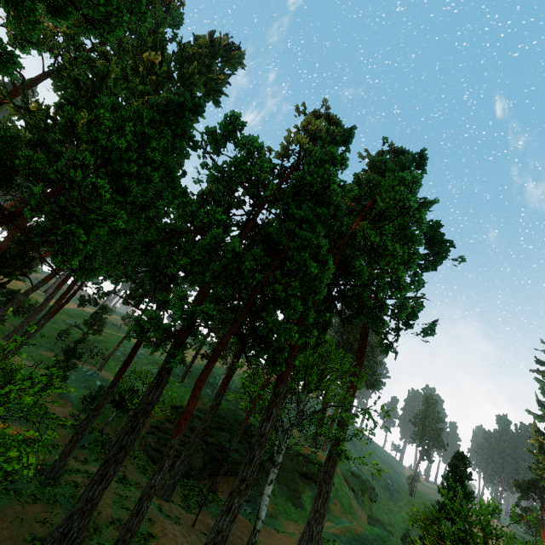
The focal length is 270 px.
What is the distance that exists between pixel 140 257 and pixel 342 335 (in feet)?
181

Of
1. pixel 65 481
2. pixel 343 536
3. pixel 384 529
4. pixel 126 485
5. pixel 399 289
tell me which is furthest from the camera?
pixel 384 529

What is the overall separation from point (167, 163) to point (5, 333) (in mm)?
42185

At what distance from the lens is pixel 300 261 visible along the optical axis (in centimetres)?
1501

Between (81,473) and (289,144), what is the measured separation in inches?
1148

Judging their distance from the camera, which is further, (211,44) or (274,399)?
(211,44)

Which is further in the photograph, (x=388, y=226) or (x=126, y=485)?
(x=388, y=226)

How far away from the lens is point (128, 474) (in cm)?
2167

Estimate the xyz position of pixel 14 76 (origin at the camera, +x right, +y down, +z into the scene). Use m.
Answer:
(-10.66, -8.12, 11.27)

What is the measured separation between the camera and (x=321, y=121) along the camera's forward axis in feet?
79.5

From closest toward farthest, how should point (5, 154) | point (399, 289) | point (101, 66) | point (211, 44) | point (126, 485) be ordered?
point (5, 154)
point (126, 485)
point (399, 289)
point (101, 66)
point (211, 44)

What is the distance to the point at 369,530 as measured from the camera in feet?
101

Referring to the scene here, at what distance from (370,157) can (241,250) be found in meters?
23.5

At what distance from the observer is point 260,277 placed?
15195mm

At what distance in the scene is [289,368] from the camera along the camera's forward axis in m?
19.2

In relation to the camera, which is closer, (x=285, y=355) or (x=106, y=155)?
(x=106, y=155)

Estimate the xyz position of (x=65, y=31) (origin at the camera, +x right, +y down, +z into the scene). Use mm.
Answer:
(-24231, -28212, 31844)

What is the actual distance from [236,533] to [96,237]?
2468 cm

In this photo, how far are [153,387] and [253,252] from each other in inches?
375

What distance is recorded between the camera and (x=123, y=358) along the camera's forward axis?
55781mm

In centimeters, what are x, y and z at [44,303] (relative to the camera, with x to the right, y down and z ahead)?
(-3362, 459, 4022)

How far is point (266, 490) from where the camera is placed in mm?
20609

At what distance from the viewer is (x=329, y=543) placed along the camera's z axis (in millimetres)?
27547
